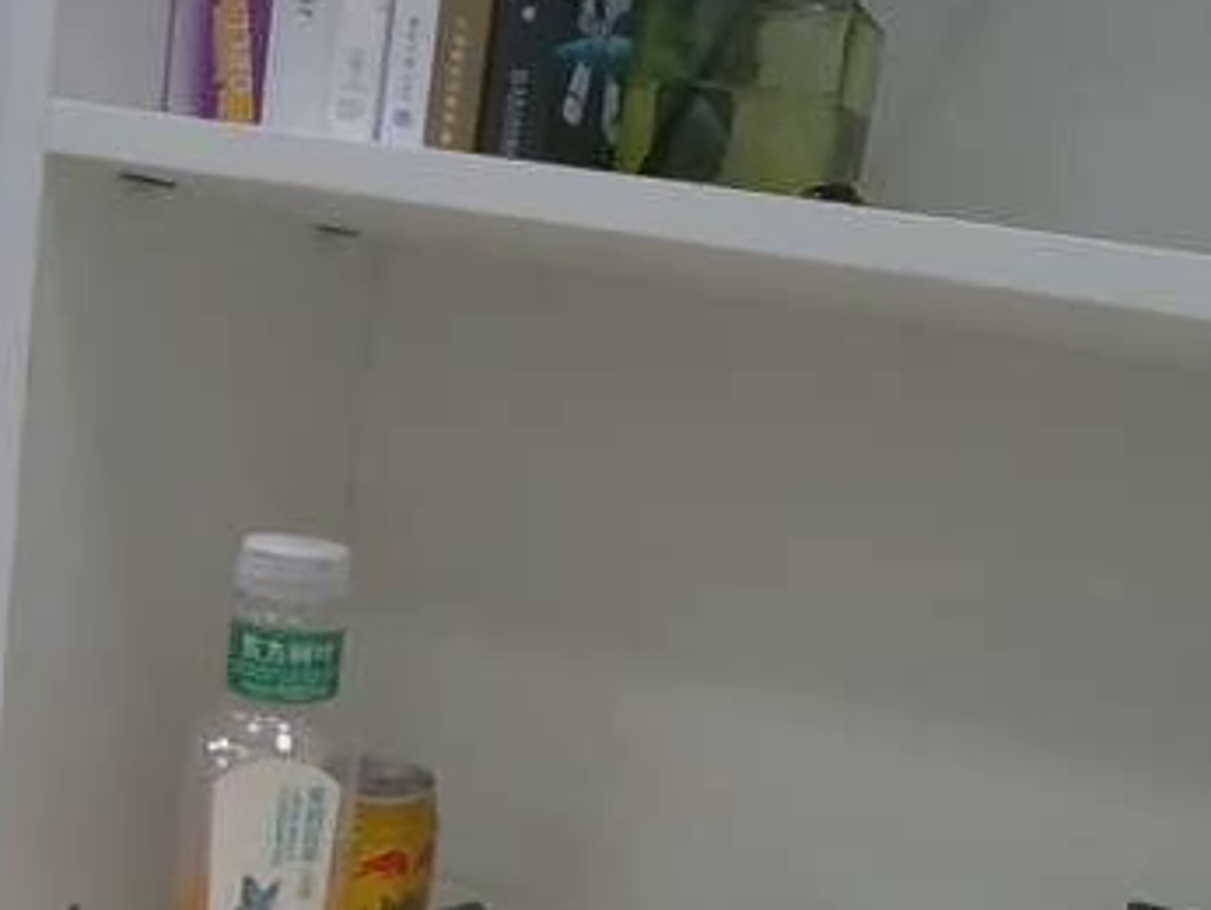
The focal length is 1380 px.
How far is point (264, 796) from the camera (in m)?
0.495
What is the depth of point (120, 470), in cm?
54.7
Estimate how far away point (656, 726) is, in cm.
70.0
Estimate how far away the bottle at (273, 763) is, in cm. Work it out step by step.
Physical span ≈ 5.7 cm
Endpoints: (189, 756), (349, 771)
Span in pixels = √((349 − 189)² + (771 − 756)²) = 161 px
Depth = focal length × physical span ÷ span in pixels = 1380 × 5.7 ÷ 161 = 48.9 cm
